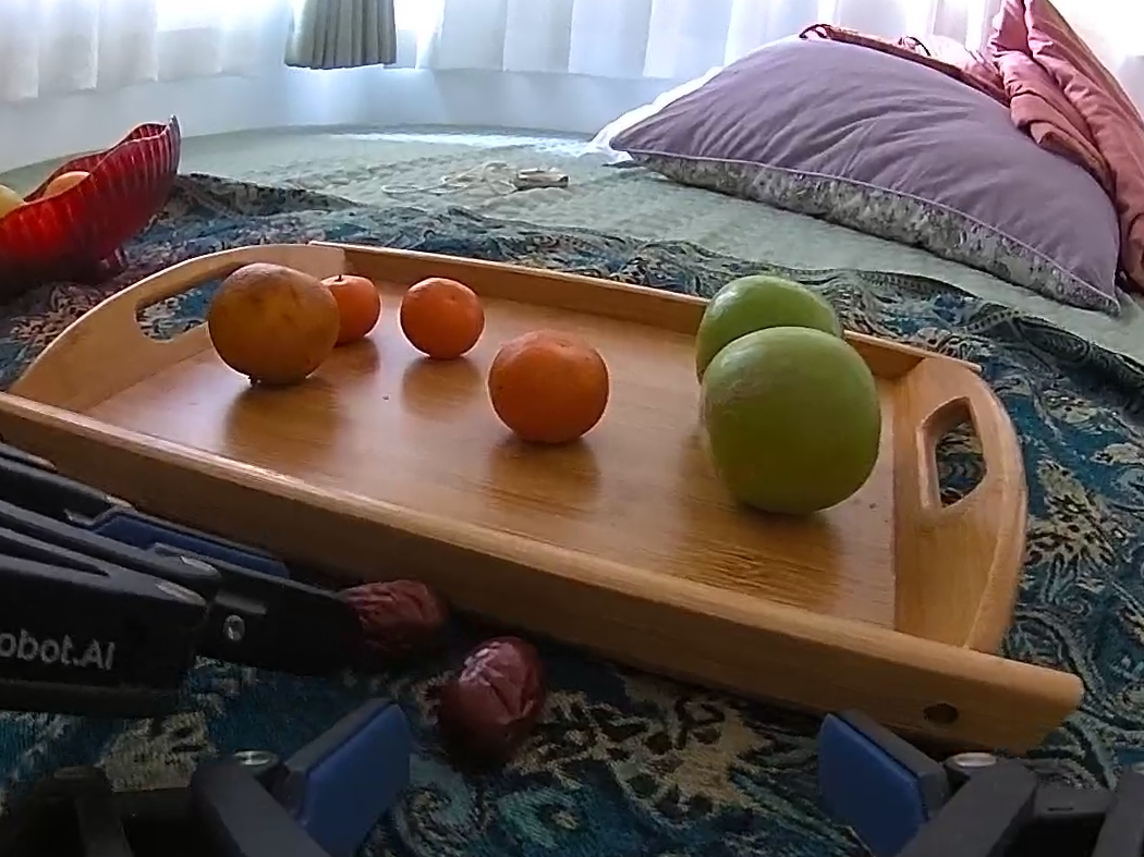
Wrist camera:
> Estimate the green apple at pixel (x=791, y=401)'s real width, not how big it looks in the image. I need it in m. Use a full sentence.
Edge to edge, the green apple at pixel (x=791, y=401) spans 0.051 m.
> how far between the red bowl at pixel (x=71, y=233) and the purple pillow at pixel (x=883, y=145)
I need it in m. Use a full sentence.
Going straight from the red bowl at pixel (x=71, y=233) to the purple pillow at pixel (x=883, y=145) covers 0.812 m.
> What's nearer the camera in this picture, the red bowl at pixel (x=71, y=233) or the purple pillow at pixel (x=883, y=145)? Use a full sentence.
Of the red bowl at pixel (x=71, y=233) and the purple pillow at pixel (x=883, y=145), the camera is closer to the red bowl.
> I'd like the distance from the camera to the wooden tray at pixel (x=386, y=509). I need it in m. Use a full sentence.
The scene depth at the wooden tray at pixel (x=386, y=509) is 0.192 m.
